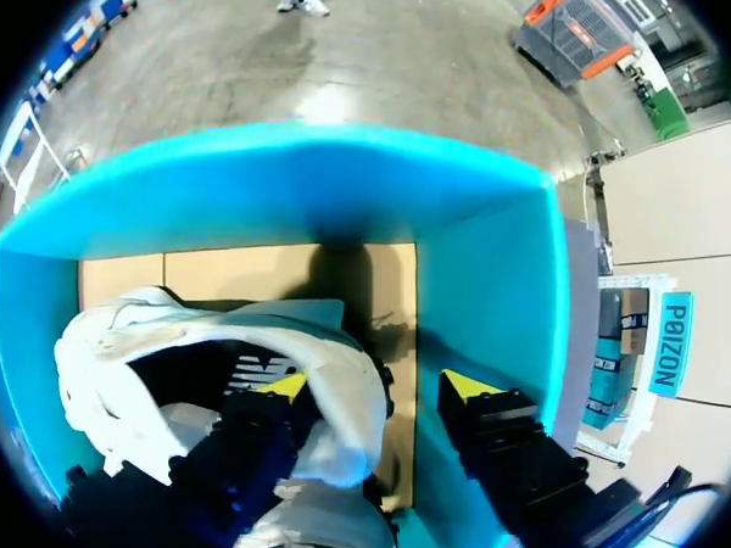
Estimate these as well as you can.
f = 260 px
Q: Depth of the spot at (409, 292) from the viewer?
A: Roughly 20.1 cm.
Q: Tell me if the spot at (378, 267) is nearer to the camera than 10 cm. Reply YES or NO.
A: NO.
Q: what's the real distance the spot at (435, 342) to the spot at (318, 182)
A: Roughly 13.5 cm.
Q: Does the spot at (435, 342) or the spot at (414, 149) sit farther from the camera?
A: The spot at (435, 342).
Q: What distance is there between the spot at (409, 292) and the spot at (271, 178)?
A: Roughly 15.0 cm.
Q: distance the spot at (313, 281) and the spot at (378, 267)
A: Roughly 5.0 cm.
